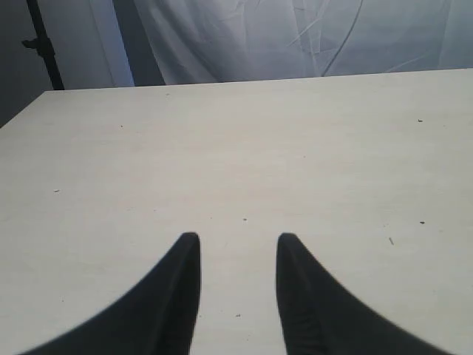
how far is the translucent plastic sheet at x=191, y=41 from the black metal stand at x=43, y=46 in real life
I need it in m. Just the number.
0.288

